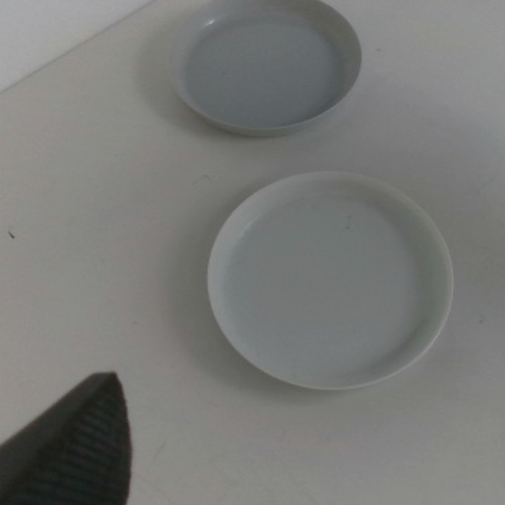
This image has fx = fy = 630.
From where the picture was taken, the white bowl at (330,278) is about 50.6 cm away.
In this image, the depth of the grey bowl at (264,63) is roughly 66.9 cm.
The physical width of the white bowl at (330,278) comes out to 18.7 cm.
